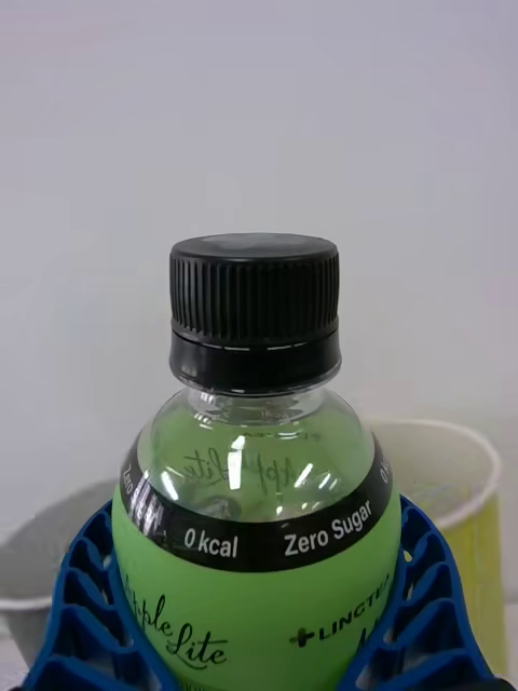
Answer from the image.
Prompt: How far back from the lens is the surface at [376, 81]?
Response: 0.380 metres

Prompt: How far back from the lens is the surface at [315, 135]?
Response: 0.396 metres

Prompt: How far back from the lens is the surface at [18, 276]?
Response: 0.441 metres

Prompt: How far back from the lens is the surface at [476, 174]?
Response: 0.383 metres

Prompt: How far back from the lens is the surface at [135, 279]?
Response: 0.435 metres

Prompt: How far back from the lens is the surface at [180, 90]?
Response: 0.392 metres

